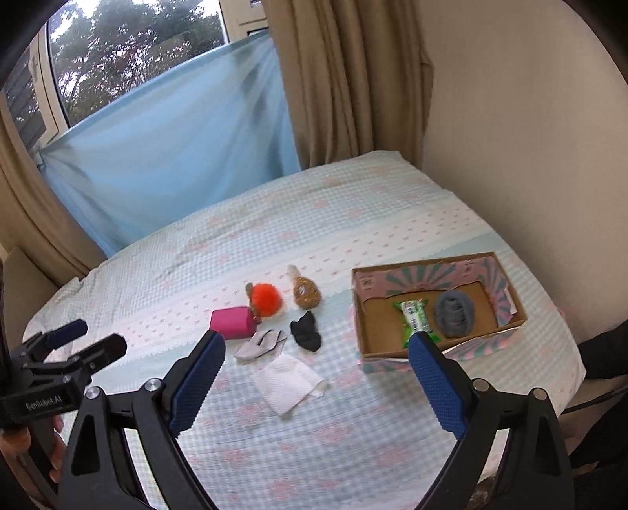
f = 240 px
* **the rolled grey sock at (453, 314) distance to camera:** 0.382m
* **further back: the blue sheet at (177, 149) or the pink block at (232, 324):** The blue sheet
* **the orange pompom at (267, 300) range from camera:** 0.511m
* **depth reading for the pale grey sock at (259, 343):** 0.478m
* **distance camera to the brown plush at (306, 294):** 0.508m
